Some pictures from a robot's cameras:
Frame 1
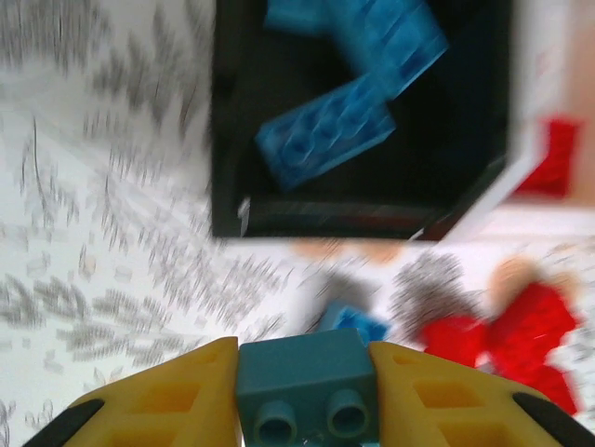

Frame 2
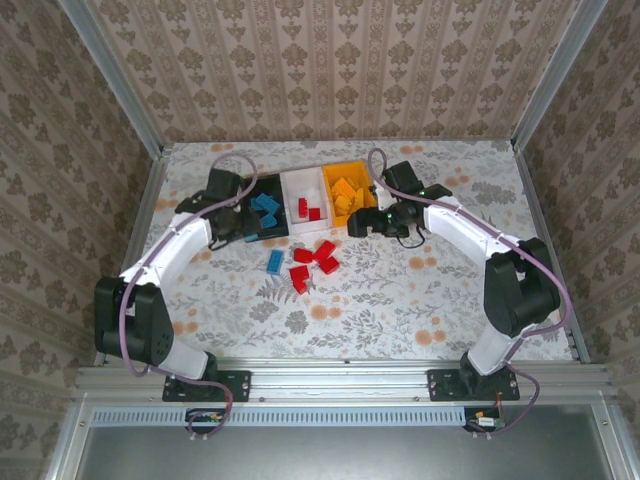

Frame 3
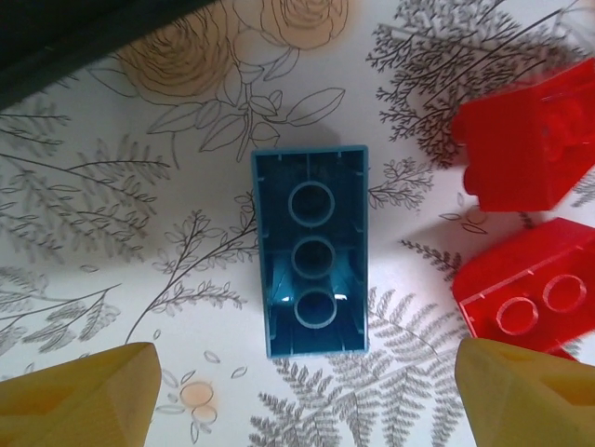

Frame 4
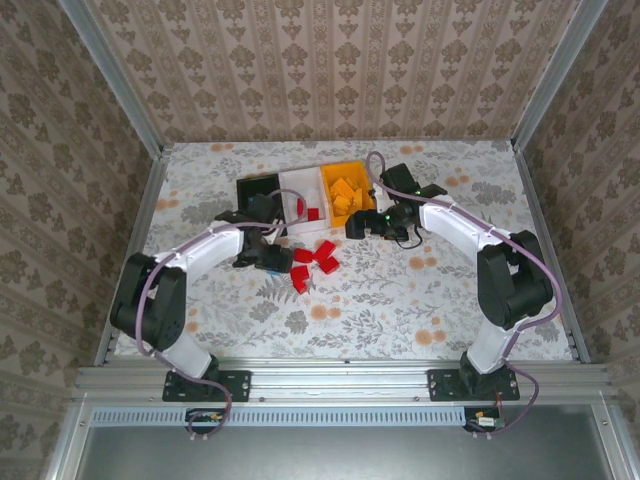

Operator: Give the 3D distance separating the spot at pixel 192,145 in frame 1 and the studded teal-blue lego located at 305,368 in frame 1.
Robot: about 5.7 inches
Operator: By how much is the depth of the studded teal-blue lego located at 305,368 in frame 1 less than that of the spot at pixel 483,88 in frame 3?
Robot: 1.4 inches
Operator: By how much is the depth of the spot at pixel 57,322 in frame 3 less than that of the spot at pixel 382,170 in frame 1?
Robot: 2.9 inches
